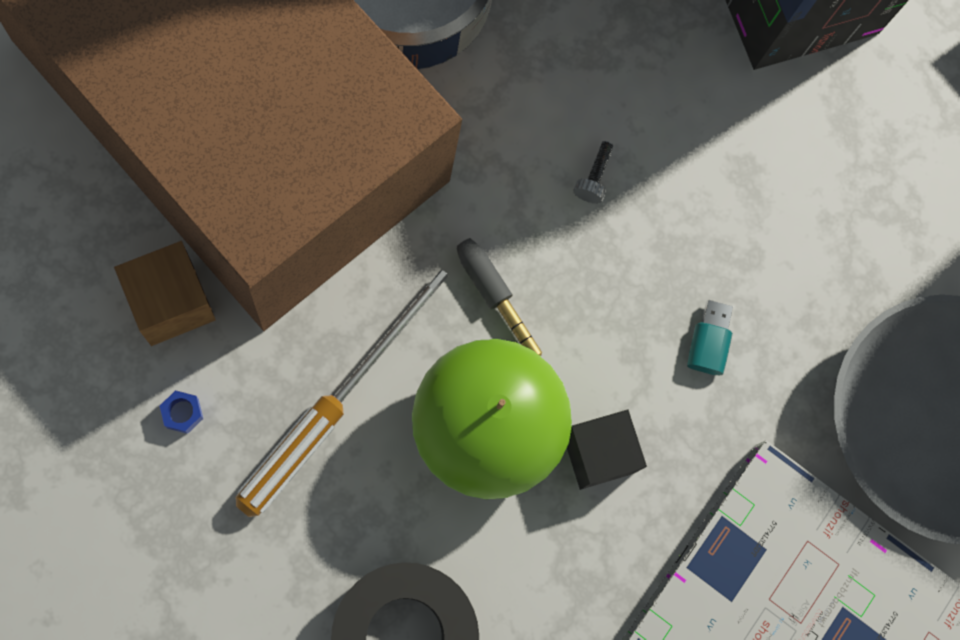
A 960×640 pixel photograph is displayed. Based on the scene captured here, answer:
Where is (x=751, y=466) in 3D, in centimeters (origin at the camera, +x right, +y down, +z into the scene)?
(11.9, 6.4, 54.6)

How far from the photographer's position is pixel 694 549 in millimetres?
535

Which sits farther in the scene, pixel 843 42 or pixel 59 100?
pixel 843 42

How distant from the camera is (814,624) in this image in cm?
53.3

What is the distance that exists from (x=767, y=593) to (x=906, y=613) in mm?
61

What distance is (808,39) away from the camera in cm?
59.0

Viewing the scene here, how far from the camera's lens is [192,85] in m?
0.499

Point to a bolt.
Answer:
(592, 184)

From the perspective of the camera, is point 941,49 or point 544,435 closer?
point 544,435

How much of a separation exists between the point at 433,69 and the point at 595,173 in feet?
0.303

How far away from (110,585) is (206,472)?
0.199 ft

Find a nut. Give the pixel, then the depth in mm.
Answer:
(172,402), 539 mm

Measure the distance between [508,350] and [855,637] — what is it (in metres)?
0.194

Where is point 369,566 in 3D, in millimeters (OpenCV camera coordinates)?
(-47, 106, 537)

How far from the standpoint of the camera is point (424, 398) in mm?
509

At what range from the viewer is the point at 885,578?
54.0 cm

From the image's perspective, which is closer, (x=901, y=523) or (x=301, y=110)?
(x=301, y=110)

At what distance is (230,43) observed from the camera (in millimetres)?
505

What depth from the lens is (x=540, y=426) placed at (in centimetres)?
49.9
